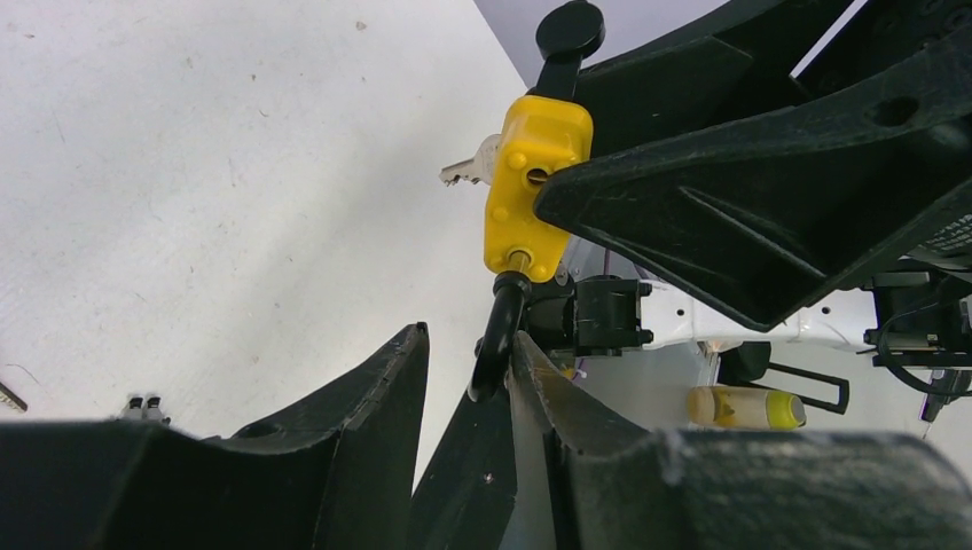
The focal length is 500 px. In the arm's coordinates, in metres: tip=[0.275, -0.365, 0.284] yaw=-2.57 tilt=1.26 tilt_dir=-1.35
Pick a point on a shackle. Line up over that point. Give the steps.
Shackle: at (501, 327)
Going straight down, the gripper lands at: (183, 364)
Gap right in the picture ~ 0.000 m
Gap up in the picture ~ 0.002 m
Picture right, in the arm's axes = (cos(yaw), sin(yaw)) = (cos(-2.57), sin(-2.57)) = (-0.841, -0.541)
Picture up, in the arm's axes = (-sin(yaw), cos(yaw)) = (0.541, -0.841)
Move = gap right * picture right + gap up * picture up = 0.000 * (-0.841, -0.541) + 0.002 * (0.541, -0.841) = (0.001, -0.002) m
Goal = tip + move = (0.275, -0.365) + (0.001, -0.002) = (0.276, -0.367) m
Length of the move = sqrt(0.001**2 + (-0.002)**2) = 0.002 m
Lined up already (within 0.02 m)? 0.002 < 0.02, so yes
